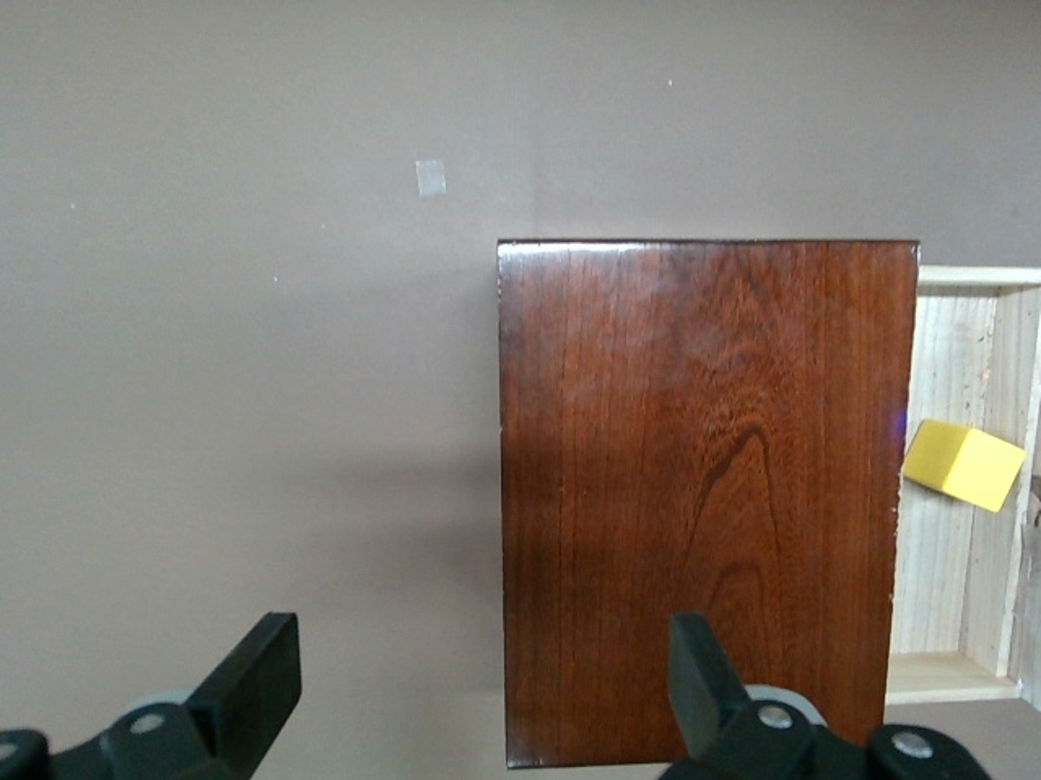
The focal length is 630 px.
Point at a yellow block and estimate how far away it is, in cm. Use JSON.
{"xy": [963, 463], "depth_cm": 44.6}
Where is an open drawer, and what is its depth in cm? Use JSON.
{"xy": [960, 520], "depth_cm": 50.5}
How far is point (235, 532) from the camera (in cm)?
59.6
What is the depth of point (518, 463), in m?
0.39
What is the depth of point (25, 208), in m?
0.55
